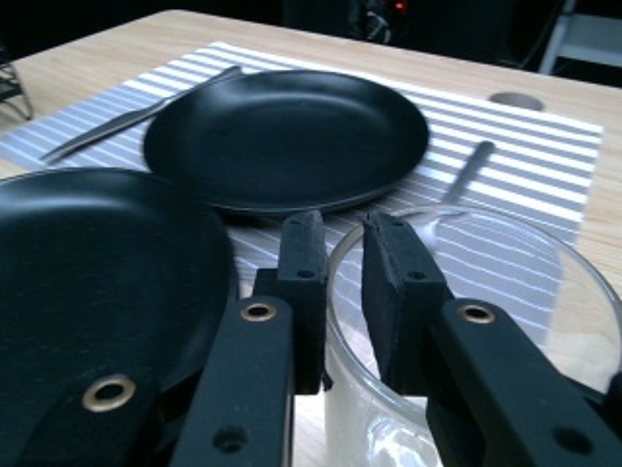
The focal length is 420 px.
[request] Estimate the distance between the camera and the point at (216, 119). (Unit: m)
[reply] roughly 0.361 m
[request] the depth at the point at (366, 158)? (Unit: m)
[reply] roughly 0.313 m
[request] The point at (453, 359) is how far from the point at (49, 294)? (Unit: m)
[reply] roughly 0.212 m
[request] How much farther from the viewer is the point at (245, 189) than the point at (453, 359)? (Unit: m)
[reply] roughly 0.222 m
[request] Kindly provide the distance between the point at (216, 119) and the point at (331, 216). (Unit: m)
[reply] roughly 0.152 m
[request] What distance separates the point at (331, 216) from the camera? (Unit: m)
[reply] roughly 0.277 m
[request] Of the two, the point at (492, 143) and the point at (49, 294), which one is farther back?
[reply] the point at (492, 143)
